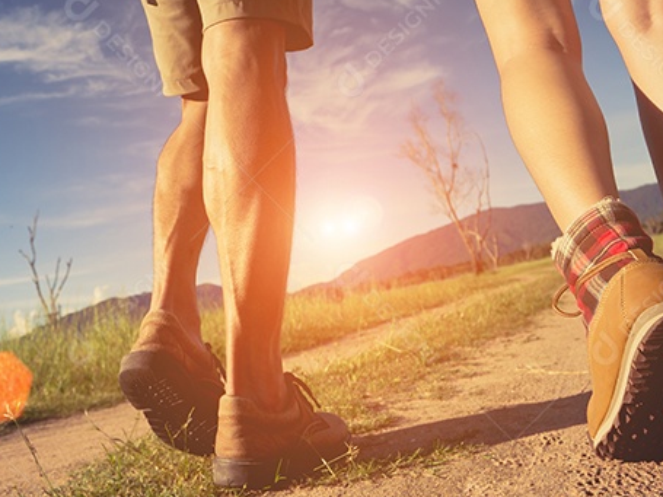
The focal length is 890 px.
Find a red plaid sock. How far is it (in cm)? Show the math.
Location: (598, 248)
Opposite edges: (574, 303), (622, 203)
Span in pixels = sqrt((622 - 574)^2 + (303 - 203)^2) = 111 px
Actual span ≈ 10.9 cm
Distance from the camera = focal length * actual span / span in pixels = 890 * 10.9 / 111 = 87.4 cm
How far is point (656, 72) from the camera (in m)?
0.990
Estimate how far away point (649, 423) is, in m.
0.814
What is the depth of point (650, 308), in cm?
77.1
